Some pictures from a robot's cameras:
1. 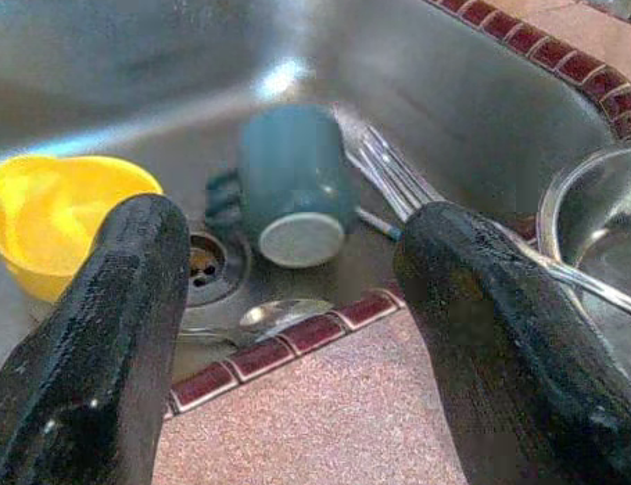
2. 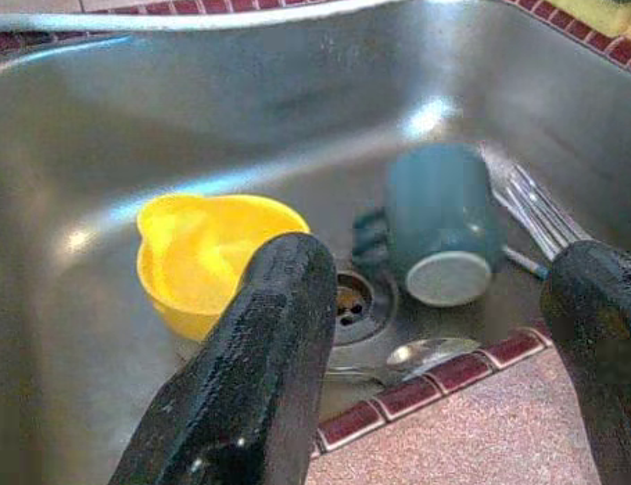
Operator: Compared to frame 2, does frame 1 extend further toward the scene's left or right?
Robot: right
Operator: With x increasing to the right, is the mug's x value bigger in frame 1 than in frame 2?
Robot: no
